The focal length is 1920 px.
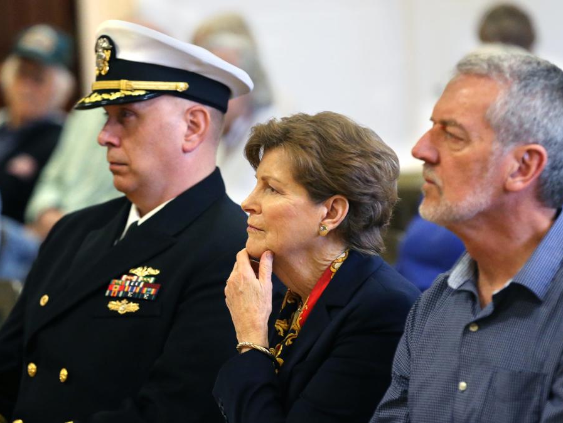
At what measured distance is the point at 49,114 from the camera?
11.1 metres

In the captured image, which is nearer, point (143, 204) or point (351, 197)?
point (351, 197)

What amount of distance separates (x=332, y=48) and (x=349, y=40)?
12 centimetres

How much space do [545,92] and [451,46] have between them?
8.35 metres

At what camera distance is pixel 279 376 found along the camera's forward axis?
4078 millimetres

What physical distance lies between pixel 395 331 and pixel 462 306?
1.32ft

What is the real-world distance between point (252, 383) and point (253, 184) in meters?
4.43

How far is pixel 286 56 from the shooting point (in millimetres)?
12531

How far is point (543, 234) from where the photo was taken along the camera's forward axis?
3.52 meters

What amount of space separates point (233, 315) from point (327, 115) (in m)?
0.49

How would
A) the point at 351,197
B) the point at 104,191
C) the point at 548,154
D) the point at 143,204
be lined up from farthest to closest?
the point at 104,191, the point at 143,204, the point at 351,197, the point at 548,154

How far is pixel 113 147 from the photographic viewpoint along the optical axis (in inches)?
191

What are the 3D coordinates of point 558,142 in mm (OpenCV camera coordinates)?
(499, -124, 3459)

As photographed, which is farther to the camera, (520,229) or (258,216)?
(258,216)

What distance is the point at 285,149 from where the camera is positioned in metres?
4.14

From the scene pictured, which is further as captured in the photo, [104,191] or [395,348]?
[104,191]

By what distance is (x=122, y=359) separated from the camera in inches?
177

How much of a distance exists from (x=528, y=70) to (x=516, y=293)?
0.41m

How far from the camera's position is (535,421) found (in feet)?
10.7

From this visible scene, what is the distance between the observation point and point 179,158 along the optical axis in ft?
15.9

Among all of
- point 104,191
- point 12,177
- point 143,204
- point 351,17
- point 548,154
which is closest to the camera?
point 548,154

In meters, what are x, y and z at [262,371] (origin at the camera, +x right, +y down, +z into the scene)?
(-0.04, 0.32, 3.91)

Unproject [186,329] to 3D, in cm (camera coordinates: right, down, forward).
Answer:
(-22, 27, 440)
